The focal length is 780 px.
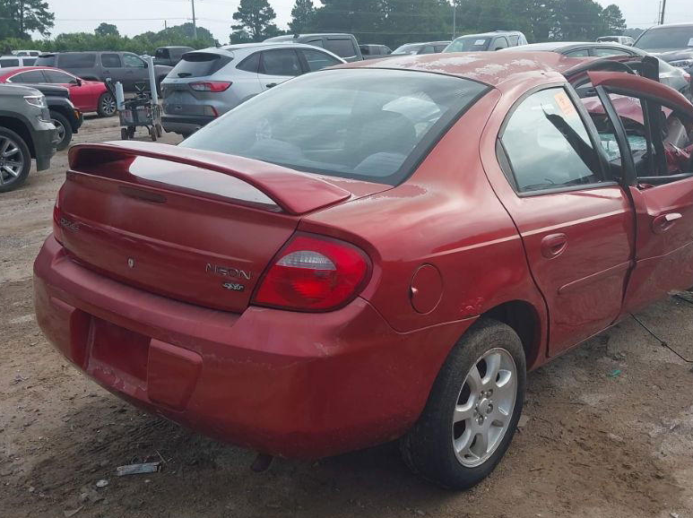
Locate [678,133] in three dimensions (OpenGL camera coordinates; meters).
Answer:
(2.26, 0.85, -5.26)

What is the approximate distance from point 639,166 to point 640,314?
39.9 inches

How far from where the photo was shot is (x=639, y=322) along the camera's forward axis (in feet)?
15.7

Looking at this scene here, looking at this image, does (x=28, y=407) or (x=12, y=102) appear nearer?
(x=28, y=407)

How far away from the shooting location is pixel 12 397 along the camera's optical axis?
382 cm

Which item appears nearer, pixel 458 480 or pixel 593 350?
pixel 458 480

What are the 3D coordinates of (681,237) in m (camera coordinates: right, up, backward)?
(1.80, 0.11, -4.13)

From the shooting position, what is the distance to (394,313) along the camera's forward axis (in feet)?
7.99

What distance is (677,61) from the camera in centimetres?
1442

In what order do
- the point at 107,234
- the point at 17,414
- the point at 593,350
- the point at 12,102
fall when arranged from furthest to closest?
the point at 12,102, the point at 593,350, the point at 17,414, the point at 107,234

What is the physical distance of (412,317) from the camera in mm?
2498

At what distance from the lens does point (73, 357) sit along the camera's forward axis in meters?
2.90

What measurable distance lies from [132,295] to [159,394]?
366 millimetres

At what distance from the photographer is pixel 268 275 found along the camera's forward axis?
2.37 meters

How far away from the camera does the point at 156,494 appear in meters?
2.97

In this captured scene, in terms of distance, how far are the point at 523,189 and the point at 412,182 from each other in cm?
57

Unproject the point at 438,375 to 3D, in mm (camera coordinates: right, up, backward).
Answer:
(319, -401, -2684)

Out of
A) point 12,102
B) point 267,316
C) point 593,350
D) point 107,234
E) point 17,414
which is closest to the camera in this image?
point 267,316

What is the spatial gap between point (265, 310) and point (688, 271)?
2.94 m

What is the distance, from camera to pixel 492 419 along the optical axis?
3.00m

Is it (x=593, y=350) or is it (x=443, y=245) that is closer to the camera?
(x=443, y=245)

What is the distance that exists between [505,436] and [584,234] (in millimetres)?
924

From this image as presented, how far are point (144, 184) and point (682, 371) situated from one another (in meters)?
2.96
